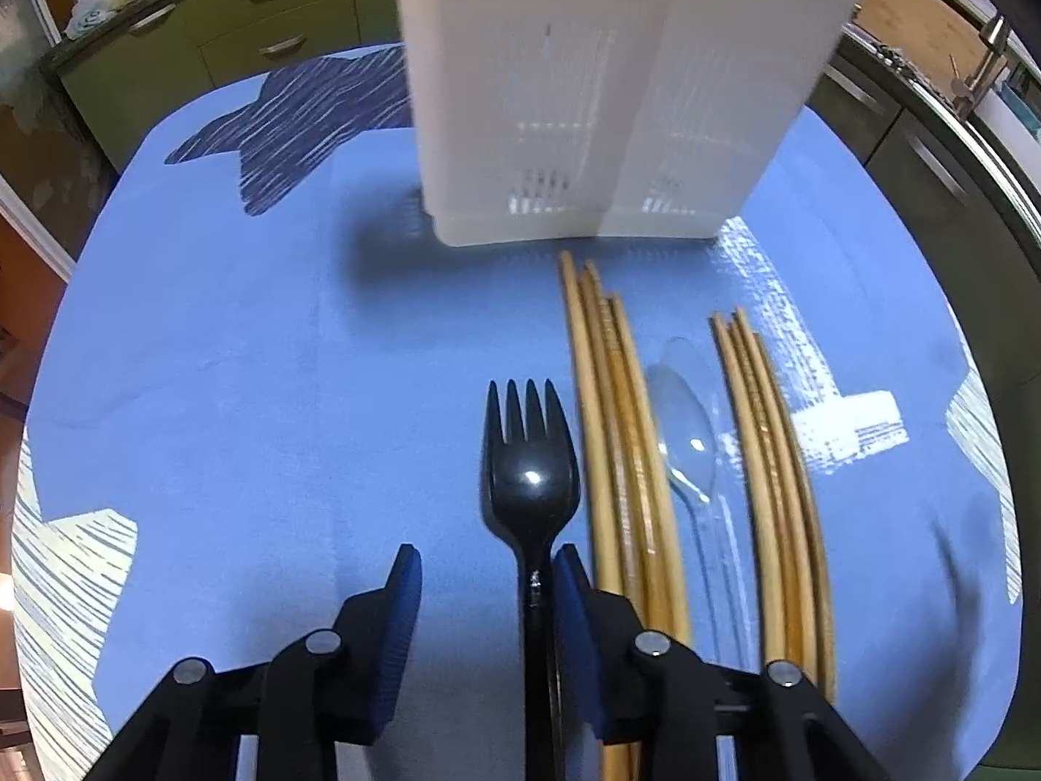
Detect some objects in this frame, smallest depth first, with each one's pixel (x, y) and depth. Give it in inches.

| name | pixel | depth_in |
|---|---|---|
| wooden chopstick | [826, 676] | 4.4 |
| wooden chopstick | [799, 596] | 4.8 |
| wooden chopstick | [755, 468] | 5.4 |
| clear plastic spoon | [687, 444] | 5.6 |

